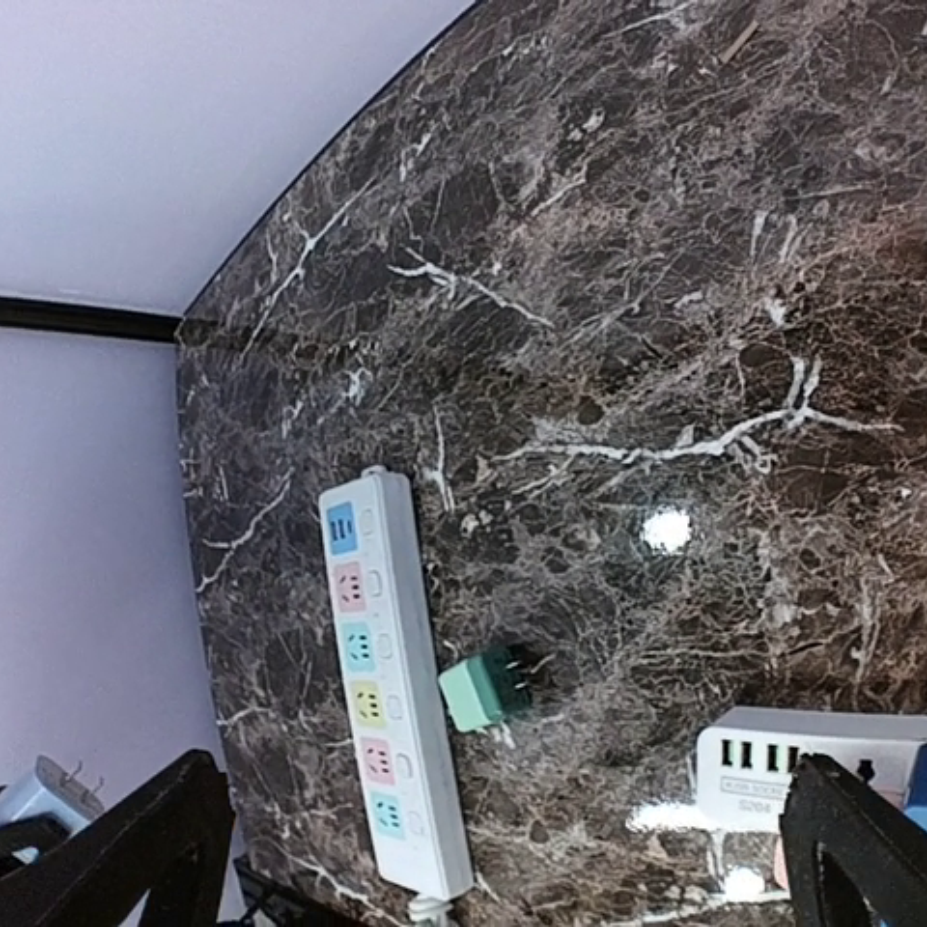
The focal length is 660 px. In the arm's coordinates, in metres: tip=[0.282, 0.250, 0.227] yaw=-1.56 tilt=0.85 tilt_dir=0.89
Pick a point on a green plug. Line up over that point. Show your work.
Green plug: at (483, 690)
Going straight down, the gripper lands at: (848, 602)
Error right in the image ≈ -0.194 m
Error up in the image ≈ -0.062 m
Image right, in the arm's axes = (cos(yaw), sin(yaw)) = (cos(-1.56), sin(-1.56)) = (0.011, -1.000)
Image up, in the arm's axes = (-sin(yaw), cos(yaw)) = (1.000, 0.011)
Move = error right × image right + error up × image up = -0.194 × (0.011, -1.000) + (-0.062) × (1.000, 0.011) = (-0.064, 0.193) m
Goal = tip + move = (0.282, 0.250) + (-0.064, 0.193) = (0.218, 0.443) m
Length of the move = √((-0.064)² + 0.193²) = 0.203 m
Already lined up (within 0.02 m)? 0.203 ≥ 0.02, so no
